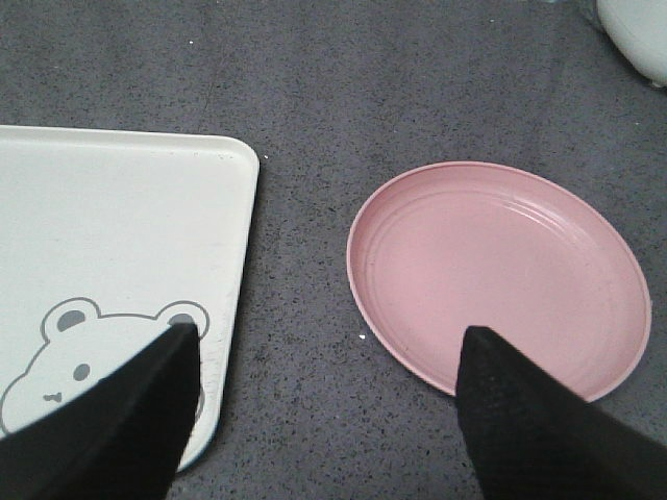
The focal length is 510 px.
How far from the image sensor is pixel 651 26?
496 mm

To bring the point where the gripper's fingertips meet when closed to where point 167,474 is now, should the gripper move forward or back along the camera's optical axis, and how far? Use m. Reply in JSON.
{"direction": "back", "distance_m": 0.023}

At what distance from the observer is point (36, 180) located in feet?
1.33

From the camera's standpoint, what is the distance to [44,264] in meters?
0.36

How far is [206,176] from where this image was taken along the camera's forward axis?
41.3cm

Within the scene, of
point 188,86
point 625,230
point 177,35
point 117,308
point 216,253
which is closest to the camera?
point 117,308

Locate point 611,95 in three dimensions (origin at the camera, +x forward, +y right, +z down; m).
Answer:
(0.525, 0.279, -0.139)

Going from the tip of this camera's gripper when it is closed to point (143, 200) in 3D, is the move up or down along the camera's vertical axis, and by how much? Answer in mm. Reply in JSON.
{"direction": "up", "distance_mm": 55}

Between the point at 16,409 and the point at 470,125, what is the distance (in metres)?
0.41

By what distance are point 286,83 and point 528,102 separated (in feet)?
0.79

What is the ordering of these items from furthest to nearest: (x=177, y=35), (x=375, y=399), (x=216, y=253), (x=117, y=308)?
(x=177, y=35), (x=216, y=253), (x=117, y=308), (x=375, y=399)

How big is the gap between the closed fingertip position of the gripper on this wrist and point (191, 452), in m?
0.20

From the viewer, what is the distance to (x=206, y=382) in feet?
1.01

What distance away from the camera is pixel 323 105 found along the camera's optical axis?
1.613 ft

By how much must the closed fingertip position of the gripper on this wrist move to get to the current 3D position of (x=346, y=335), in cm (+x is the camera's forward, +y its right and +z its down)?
(21.7, 0.8, 3.7)

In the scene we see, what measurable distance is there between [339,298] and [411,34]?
0.36 m

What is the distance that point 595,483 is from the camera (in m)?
0.06

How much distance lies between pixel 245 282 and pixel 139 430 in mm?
279

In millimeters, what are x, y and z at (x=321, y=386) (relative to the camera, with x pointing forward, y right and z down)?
(315, -8, 94)

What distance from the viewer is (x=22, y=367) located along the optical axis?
0.31m

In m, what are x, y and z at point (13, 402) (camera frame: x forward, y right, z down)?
(0.298, -0.185, 0.098)

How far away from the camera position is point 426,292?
35.5cm

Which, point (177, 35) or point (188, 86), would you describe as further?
point (177, 35)

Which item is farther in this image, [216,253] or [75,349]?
[216,253]

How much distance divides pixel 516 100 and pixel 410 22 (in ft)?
0.56

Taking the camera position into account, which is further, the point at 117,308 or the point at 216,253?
the point at 216,253

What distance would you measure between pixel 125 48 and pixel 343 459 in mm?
458
